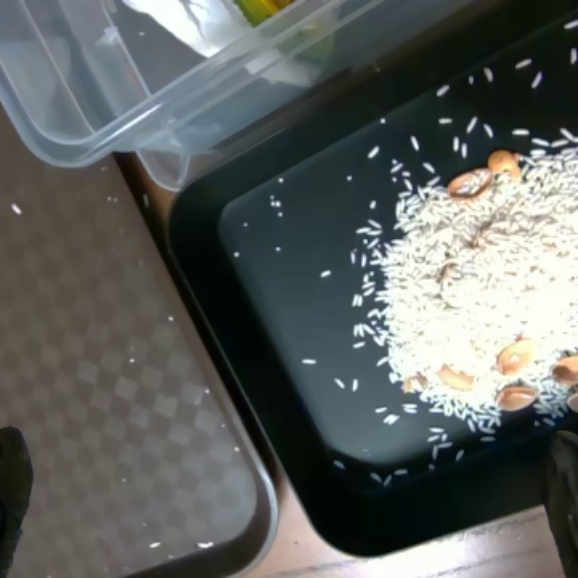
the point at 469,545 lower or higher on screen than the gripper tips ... lower
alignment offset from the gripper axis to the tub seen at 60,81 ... 0.09 meters to the left / 0.06 meters up
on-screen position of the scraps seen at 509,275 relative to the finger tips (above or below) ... above
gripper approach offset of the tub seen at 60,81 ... 0.16 meters
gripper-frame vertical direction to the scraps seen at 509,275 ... down
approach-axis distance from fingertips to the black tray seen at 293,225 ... 0.17 meters
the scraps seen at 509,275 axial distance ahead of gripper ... 0.15 meters
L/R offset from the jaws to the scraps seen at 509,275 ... 0.10 meters to the right
